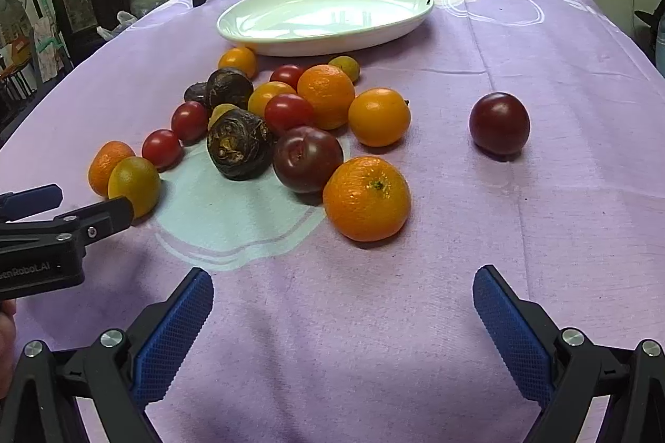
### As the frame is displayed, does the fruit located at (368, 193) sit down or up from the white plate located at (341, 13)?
down

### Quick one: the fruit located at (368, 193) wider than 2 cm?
yep

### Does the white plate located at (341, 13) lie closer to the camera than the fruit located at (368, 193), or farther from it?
farther

